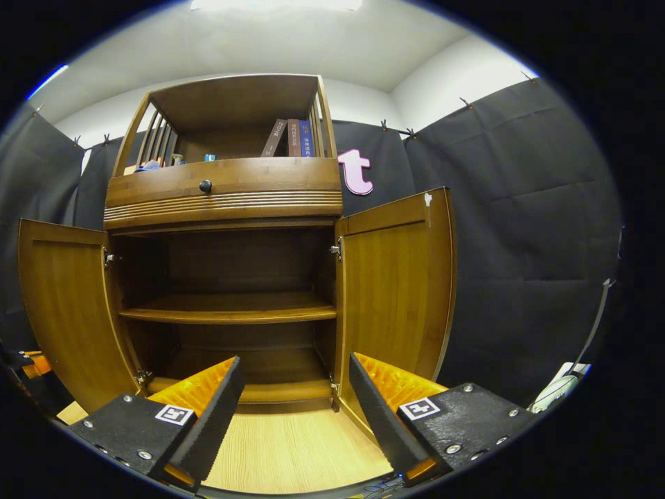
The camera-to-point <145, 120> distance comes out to 0.858 m.
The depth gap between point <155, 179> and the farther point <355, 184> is 0.772 m.
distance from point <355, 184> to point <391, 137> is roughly 0.568 m
